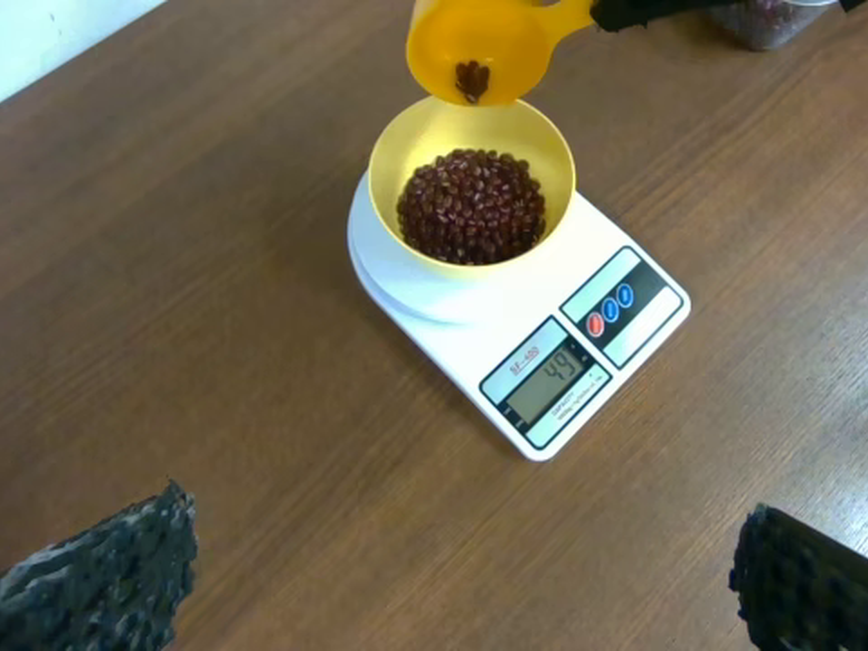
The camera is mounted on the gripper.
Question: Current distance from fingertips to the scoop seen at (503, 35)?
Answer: 9.0 in

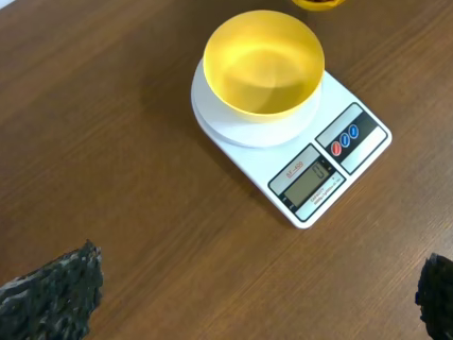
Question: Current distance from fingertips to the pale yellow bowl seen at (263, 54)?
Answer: 12.9 in

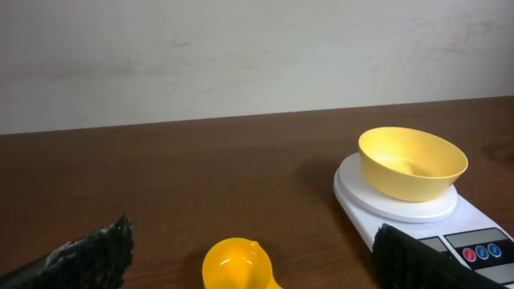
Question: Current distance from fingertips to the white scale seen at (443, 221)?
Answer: 11.9 in

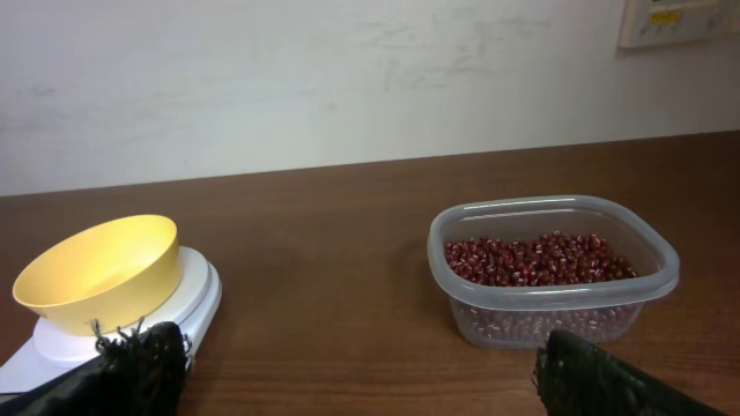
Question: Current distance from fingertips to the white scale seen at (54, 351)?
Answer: 12.5 in

